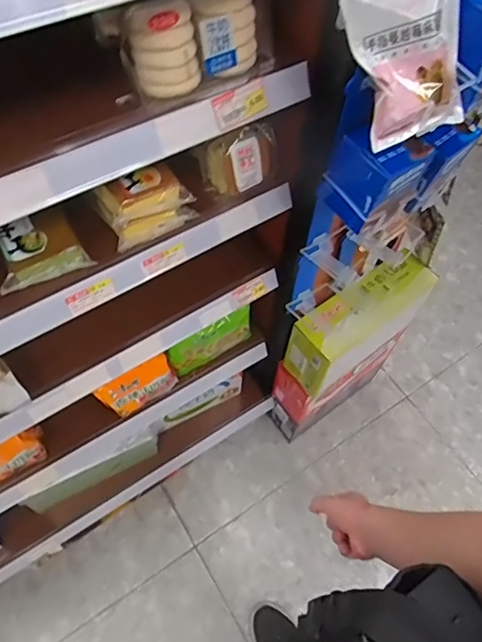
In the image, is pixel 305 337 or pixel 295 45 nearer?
pixel 295 45

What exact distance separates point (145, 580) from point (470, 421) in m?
1.111

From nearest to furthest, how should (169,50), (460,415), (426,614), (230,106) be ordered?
(426,614) → (169,50) → (230,106) → (460,415)

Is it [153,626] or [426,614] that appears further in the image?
[153,626]

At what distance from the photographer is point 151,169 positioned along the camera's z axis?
642 mm

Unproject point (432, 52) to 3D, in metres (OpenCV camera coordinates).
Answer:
(0.201, -0.280, 0.504)

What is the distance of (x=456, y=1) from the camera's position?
497mm

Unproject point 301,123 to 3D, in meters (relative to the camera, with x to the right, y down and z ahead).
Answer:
(0.090, -0.295, 0.726)

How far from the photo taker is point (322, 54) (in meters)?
0.599

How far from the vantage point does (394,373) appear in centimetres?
170.8

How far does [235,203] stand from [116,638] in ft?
3.937

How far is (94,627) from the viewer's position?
4.371 feet

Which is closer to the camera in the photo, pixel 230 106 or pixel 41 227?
pixel 230 106

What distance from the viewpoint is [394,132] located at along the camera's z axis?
530 millimetres

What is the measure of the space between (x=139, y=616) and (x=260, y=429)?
599 millimetres

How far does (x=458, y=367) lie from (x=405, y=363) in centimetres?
19.3

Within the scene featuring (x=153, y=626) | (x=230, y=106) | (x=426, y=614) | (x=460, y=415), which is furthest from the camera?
(x=460, y=415)

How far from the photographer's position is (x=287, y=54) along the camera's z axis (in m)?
0.652

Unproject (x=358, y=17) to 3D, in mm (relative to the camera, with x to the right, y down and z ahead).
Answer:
(116, -299, 475)

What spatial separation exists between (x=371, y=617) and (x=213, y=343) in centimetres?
83.0

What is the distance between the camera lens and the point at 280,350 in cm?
125.3

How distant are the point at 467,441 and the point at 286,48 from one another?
55.12 inches

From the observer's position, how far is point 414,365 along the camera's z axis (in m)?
1.730
